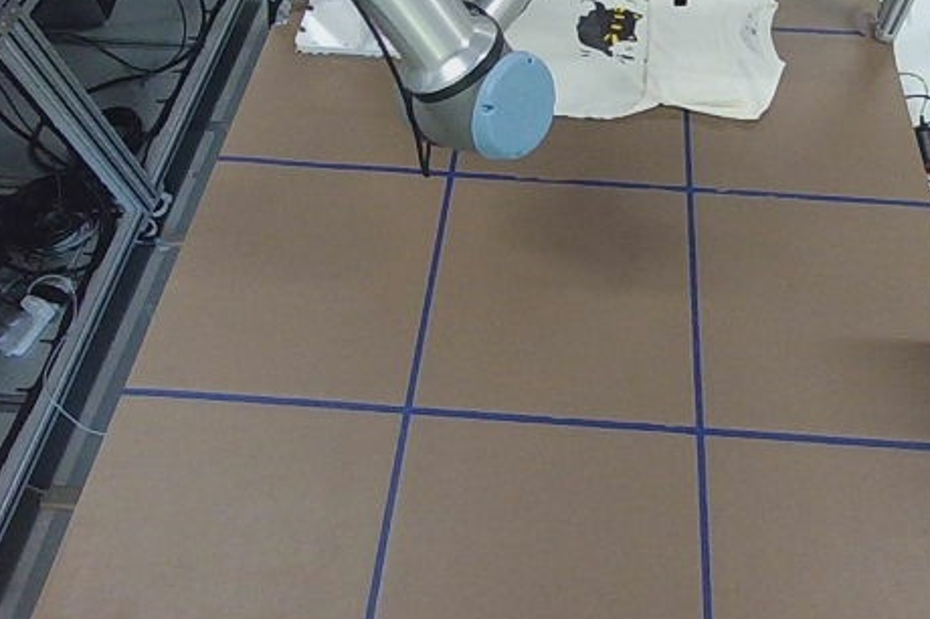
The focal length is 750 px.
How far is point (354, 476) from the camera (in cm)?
97.4
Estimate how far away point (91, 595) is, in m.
0.893
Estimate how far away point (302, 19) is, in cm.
145.6
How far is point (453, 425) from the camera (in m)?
1.009
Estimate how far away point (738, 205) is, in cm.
122.3
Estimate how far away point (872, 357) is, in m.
1.067
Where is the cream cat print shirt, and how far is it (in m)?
(611, 33), 1.452 m
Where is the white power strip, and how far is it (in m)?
(21, 336), 1.846 m
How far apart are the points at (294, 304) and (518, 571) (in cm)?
50.0
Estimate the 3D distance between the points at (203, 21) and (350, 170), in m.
1.542
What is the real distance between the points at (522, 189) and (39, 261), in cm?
149.3
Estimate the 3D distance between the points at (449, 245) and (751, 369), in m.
0.487
